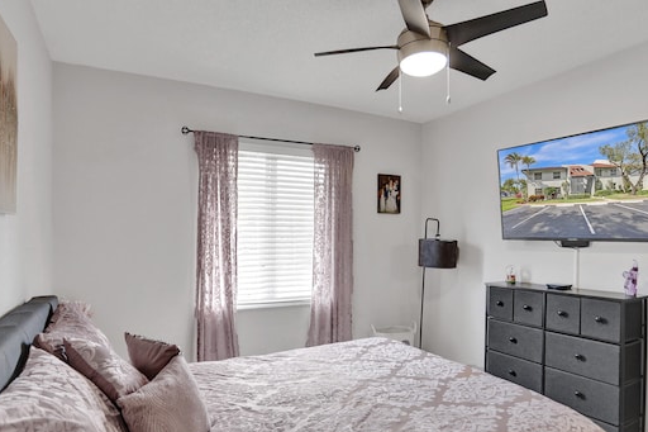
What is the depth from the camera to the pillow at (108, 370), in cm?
138.7
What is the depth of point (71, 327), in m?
1.787
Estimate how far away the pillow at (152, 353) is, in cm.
172.7
